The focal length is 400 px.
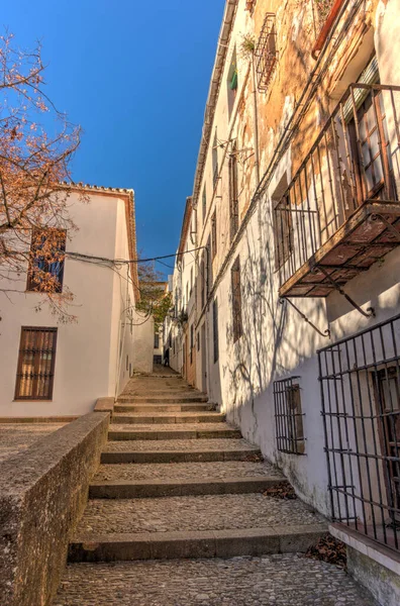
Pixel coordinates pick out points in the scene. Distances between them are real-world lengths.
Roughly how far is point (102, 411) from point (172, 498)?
3.76 metres

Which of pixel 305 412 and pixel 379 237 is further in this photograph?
pixel 305 412

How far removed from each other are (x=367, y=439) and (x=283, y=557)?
4.06 ft

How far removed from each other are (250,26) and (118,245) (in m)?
6.11

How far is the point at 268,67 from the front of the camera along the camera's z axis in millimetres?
6031

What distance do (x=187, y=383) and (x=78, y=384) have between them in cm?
654

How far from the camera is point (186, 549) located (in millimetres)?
3361

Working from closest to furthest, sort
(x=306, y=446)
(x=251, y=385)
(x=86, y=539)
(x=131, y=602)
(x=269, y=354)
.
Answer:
(x=131, y=602)
(x=86, y=539)
(x=306, y=446)
(x=269, y=354)
(x=251, y=385)

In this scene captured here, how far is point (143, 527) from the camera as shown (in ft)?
12.0

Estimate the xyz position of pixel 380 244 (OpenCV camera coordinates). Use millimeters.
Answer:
(1235, -398, 2717)

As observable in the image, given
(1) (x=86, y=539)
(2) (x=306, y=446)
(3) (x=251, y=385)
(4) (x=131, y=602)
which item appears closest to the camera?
(4) (x=131, y=602)

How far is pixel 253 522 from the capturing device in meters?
3.81

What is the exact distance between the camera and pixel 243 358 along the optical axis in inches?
283

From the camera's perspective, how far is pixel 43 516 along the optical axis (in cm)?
224

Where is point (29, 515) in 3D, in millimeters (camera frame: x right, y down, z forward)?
(-827, 1033, 1928)

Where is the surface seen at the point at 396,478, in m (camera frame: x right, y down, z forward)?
(1.46, 1.30, 2.95)

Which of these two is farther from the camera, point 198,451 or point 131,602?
point 198,451

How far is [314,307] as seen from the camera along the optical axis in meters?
4.09

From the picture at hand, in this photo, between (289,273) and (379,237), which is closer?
(379,237)

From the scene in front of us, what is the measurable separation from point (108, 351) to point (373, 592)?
8.21 meters

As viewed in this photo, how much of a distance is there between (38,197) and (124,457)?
4.11 m

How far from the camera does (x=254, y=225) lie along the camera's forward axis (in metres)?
6.68

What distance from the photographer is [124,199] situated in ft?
37.1
